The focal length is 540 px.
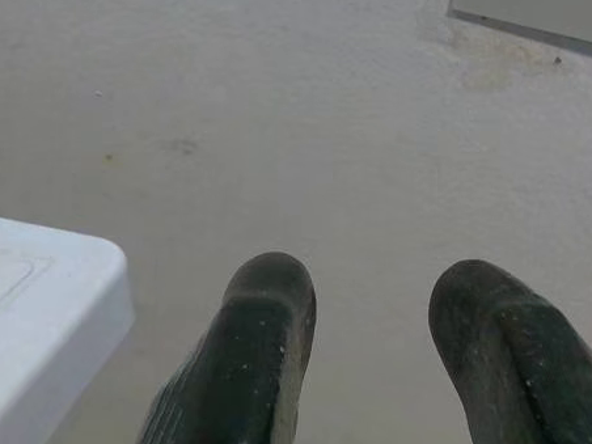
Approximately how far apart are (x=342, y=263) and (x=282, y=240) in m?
0.062

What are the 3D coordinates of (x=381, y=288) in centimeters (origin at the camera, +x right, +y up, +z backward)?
(8.5, -6.5, -52.5)

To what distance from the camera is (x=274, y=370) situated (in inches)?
2.52

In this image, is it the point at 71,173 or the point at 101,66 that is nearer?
the point at 101,66

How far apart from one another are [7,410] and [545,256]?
43.7 centimetres

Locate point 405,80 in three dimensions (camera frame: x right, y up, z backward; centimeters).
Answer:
(8.8, 11.3, -42.6)

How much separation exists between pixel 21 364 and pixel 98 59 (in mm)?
308

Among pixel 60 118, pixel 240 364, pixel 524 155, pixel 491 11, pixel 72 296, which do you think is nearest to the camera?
pixel 240 364

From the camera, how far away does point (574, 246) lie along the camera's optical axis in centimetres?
47.3

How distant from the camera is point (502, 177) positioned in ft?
1.481

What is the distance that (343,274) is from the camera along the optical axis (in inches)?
20.62

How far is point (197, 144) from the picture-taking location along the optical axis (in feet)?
1.584

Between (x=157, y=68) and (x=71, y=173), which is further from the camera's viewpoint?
(x=71, y=173)

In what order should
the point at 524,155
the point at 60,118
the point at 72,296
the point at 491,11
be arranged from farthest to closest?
1. the point at 60,118
2. the point at 524,155
3. the point at 491,11
4. the point at 72,296

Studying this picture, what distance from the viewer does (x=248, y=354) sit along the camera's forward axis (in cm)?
6.5

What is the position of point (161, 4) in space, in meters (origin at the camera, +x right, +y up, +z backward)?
(-0.103, 0.169, -0.429)

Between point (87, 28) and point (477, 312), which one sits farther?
point (87, 28)

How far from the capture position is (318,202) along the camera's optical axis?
49.1 cm

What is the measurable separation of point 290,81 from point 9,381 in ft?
1.003

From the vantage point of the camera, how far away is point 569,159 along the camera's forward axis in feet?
1.426

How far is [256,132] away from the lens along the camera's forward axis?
0.468 metres

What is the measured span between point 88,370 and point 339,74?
28.8cm

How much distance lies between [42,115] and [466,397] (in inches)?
19.42
